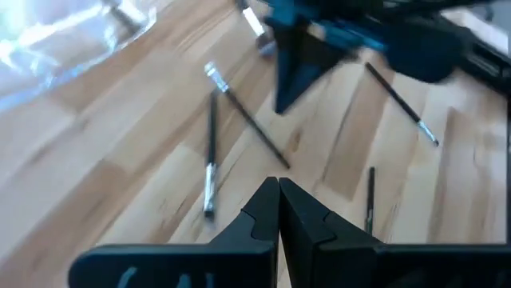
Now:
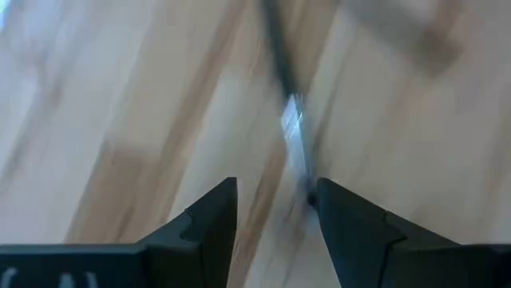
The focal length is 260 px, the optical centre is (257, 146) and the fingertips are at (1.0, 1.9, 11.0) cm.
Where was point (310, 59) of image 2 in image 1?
[224, 150]
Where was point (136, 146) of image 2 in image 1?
[119, 166]
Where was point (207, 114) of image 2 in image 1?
[165, 161]
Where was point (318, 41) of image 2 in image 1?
[231, 142]
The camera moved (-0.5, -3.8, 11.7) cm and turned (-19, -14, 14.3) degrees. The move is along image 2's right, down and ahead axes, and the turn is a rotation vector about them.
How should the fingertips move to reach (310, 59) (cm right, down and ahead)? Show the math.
Same point in image 1: (224, 150)
Lens distortion: small
Without the rotation = (224, 150) rotated by (19, 14, -14.3) degrees = (279, 62)
Shift in x = 279 - 310 = -31 px
Pixels from centre = 279 - 257 = 22 px
Depth = (focal length * move right - pixels from centre * move ahead) / shift = (260 * (-0.5) - 22 * 11.7) / (-31) = (-130 - 257.4) / (-31) = -387.4 / (-31) = 12.5 cm
Right of the camera = (x - centre x) * depth / focal length = (310 - 257) * 12.5 / 260 = 2.5 cm
Down from the camera = (y - centre y) * depth / focal length = (59 - 146) * 12.5 / 260 = -4.2 cm
Offset = (right, down, depth) - fingertips = (2.5, -4.2, 12.5) - (1.0, 1.9, 11.0) = (1.5, -6.1, 1.5) cm
Between the fingers? no
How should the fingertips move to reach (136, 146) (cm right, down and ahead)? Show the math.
Same point in image 1: (119, 166)
Lens distortion: small
Without the rotation = (119, 166) rotated by (19, 14, -14.3) degrees = (189, 105)
Shift in x = 189 - 136 = 53 px
Pixels from centre = 189 - 257 = -68 px
Depth = (focal length * move right - pixels from centre * move ahead) / shift = (260 * (-0.5) - (-68) * 11.7) / 53 = (-130 - (-795.6)) / 53 = 665.6 / 53 = 12.6 cm
Right of the camera = (x - centre x) * depth / focal length = (136 - 257) * 12.6 / 260 = -5.9 cm
Down from the camera = (y - centre y) * depth / focal length = (146 - 146) * 12.6 / 260 = 0.0 cm
Offset = (right, down, depth) - fingertips = (-5.9, 0.0, 12.6) - (1.0, 1.9, 11.0) = (-6.9, -1.9, 1.6) cm
Between the fingers? no
